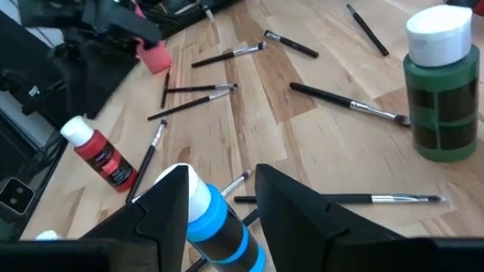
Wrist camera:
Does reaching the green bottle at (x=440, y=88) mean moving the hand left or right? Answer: right
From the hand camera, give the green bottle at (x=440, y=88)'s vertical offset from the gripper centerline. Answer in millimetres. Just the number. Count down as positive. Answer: -17
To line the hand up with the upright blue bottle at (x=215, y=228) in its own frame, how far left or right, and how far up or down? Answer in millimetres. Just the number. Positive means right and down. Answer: -1, 60
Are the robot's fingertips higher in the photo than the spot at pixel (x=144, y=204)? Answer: yes
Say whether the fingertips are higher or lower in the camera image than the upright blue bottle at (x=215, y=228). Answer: higher
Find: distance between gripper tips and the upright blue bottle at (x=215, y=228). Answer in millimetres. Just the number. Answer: 74
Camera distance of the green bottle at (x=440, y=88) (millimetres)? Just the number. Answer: 163
